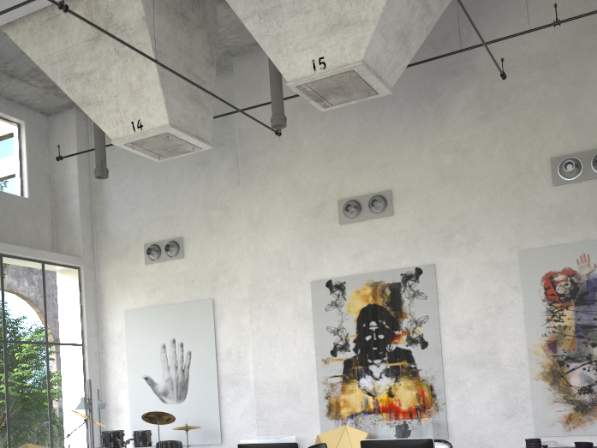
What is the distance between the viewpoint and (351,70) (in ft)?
34.1

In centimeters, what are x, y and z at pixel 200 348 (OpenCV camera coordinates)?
(-204, 258, 1549)

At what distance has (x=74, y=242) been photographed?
16.9m

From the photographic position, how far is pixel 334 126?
14.5 metres

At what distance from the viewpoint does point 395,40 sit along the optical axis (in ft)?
35.0

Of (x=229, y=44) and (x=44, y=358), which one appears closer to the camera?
(x=229, y=44)

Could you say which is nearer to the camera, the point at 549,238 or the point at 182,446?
the point at 549,238

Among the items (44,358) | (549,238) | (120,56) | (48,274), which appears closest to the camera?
(120,56)

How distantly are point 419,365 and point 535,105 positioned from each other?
463 cm

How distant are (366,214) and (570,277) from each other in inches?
144

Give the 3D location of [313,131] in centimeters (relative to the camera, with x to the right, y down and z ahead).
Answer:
(27, -170, 1470)

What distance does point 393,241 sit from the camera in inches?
536

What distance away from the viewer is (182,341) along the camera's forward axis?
15.7m

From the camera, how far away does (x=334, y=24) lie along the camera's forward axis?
33.9 feet

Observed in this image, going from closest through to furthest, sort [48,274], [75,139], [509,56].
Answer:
[509,56], [75,139], [48,274]

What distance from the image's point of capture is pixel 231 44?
1528 centimetres

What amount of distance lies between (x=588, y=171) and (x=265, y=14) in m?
5.62

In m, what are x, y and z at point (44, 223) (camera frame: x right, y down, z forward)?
(-5.77, -0.03, 16.99)

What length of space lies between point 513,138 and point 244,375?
666cm

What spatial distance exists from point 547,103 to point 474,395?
4.87 m

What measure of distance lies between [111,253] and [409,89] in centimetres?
747

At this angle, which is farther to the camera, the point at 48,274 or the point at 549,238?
the point at 48,274

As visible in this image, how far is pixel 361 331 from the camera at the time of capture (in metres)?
13.5
